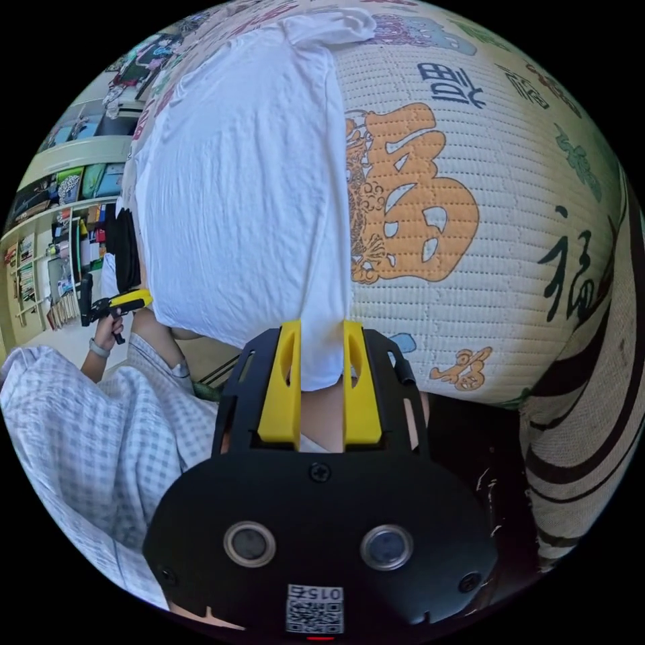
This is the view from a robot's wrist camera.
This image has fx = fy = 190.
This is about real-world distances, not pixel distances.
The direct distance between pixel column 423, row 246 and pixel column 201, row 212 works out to 268 millimetres.
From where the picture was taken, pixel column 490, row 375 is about 127 millimetres away.
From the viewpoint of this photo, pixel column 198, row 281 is 240 millimetres away.
